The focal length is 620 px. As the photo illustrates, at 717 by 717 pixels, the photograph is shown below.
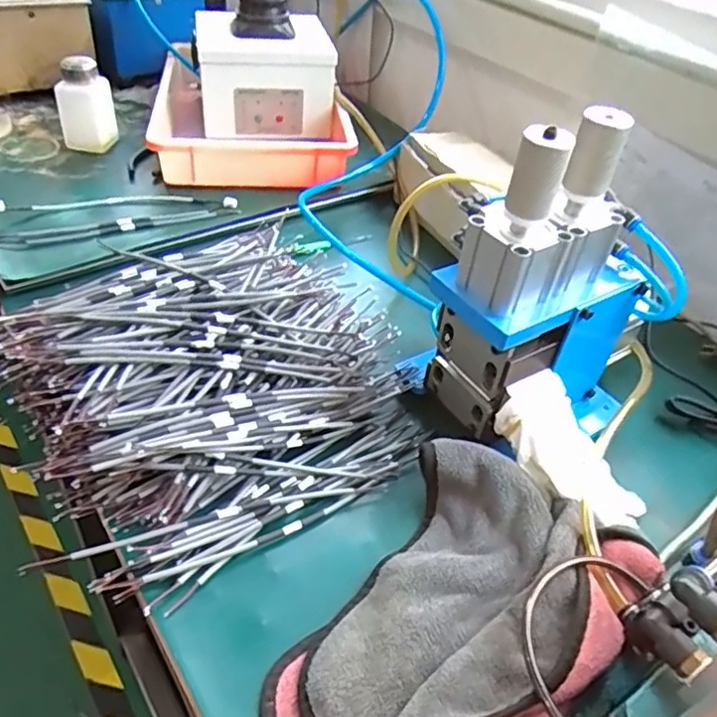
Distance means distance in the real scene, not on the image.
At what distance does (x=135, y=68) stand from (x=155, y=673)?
98.9cm

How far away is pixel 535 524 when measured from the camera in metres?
0.419

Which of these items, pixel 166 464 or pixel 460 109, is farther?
pixel 460 109

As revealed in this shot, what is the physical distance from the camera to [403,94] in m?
0.938

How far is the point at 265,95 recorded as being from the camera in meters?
0.799

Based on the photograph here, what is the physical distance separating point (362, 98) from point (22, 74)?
0.515 m

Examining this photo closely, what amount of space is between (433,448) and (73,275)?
393 mm

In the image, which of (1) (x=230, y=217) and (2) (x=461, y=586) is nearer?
(2) (x=461, y=586)

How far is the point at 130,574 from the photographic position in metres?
0.401

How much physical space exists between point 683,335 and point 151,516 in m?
0.551

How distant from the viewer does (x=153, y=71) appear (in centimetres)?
101.8

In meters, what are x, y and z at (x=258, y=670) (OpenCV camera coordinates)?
(-0.061, 0.190, 0.375)

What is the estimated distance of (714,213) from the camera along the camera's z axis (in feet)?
2.041

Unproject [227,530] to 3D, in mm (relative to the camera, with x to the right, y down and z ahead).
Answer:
(-91, 120, 429)

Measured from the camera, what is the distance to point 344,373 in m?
0.516

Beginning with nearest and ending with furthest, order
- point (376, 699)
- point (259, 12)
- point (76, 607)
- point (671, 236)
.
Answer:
point (376, 699)
point (671, 236)
point (259, 12)
point (76, 607)

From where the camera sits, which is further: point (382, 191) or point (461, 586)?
point (382, 191)

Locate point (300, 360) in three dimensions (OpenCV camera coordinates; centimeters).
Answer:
(-4.8, 0.2, 50.7)

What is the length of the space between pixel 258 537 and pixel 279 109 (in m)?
0.593

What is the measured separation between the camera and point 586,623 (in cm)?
35.6

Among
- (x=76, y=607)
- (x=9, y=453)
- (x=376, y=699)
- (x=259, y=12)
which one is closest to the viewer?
(x=376, y=699)

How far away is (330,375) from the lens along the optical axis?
512mm

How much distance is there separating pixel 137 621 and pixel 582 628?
34.33 inches
